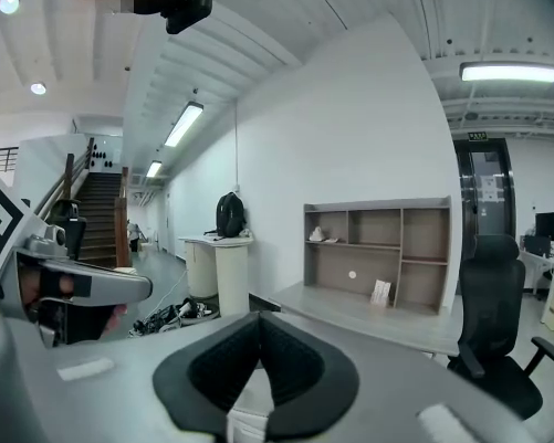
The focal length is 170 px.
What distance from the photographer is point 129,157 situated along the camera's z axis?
2.641 metres

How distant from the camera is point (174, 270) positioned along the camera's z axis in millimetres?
2798

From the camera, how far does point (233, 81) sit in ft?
5.574

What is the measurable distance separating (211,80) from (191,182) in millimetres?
1907

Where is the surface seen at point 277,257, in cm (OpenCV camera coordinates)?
(0.2, 35.1, 158.0)

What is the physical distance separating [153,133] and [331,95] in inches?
116.51

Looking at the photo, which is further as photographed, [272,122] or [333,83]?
[272,122]

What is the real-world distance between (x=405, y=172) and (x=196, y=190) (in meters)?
2.978

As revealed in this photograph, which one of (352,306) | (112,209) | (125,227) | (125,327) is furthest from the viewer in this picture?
(112,209)

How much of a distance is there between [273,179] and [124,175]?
3.838 m

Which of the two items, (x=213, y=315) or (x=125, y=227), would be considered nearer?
(x=213, y=315)

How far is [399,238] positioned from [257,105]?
1.926 metres

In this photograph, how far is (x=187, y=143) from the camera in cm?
301.4

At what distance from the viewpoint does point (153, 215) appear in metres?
4.159

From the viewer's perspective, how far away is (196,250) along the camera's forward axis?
175.4cm

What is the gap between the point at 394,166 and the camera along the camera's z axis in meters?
0.921

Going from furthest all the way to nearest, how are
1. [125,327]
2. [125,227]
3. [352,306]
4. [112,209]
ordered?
[112,209] → [125,227] → [125,327] → [352,306]

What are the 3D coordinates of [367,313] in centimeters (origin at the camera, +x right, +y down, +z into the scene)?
(49.8, 48.5, 78.0)

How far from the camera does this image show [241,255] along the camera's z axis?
1.420 meters

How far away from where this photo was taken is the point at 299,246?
141.3cm

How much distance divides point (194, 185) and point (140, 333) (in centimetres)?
258.6

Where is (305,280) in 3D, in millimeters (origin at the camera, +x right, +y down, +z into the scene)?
(221, 438, 1209)

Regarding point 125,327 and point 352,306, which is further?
point 125,327
